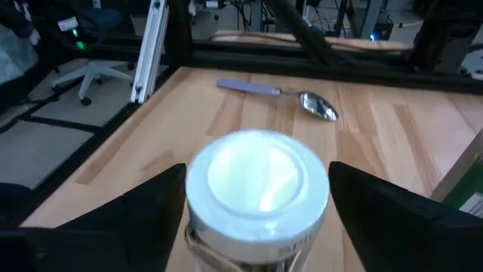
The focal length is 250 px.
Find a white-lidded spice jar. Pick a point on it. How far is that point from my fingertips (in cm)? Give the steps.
Where the fingertips would meet: at (264, 176), depth ≈ 10.9 cm
White-lidded spice jar: at (256, 192), depth ≈ 7.6 cm
Forward = object depth − fingertip depth = 7.6 − 10.9 = -3.3 cm
Right of the fingertips ≈ -0.5 cm
Down from the fingertips ≈ -0.1 cm
Total distance = √(forward² + right² + down²) = √((-3.3)² + (-0.5)² + (-0.1)²) = 3.3 cm
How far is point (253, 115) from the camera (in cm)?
28.2
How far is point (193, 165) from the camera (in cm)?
8.4
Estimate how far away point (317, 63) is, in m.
0.340
